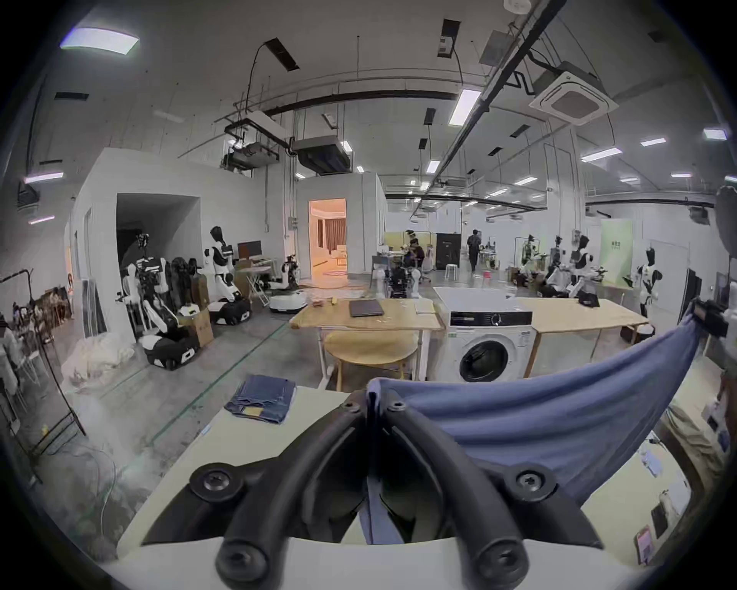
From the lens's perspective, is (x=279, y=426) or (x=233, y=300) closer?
(x=279, y=426)

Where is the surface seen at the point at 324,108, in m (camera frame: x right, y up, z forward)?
(-1.276, 5.347, 4.670)

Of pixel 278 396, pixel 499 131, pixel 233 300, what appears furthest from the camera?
pixel 499 131

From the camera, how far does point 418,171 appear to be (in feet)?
25.18

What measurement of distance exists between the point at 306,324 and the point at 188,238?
428.5 centimetres

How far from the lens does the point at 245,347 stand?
2377 millimetres

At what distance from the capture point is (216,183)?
3.65 metres

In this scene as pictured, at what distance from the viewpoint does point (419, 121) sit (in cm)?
549.0

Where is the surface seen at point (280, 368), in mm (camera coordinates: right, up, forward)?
(-891, -735, 2025)

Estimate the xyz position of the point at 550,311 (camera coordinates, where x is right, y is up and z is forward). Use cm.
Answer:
(146.4, -13.0, 136.8)

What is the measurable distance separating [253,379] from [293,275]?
282.2 cm

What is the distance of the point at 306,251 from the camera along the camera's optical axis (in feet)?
20.14

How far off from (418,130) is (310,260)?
5810mm

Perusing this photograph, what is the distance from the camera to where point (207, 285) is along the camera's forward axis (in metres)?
3.74

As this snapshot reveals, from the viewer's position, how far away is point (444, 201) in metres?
7.31

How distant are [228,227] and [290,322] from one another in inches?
167.77

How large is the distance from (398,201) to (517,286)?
17.033ft

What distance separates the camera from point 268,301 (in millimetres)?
4024

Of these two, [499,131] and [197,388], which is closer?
[197,388]

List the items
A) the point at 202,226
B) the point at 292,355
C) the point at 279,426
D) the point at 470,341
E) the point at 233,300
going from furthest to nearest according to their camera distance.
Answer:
the point at 202,226 → the point at 233,300 → the point at 292,355 → the point at 470,341 → the point at 279,426

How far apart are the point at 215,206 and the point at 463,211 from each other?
24.934ft

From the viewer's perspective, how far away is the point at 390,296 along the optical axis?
106.29 inches

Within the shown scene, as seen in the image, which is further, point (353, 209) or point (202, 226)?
point (353, 209)
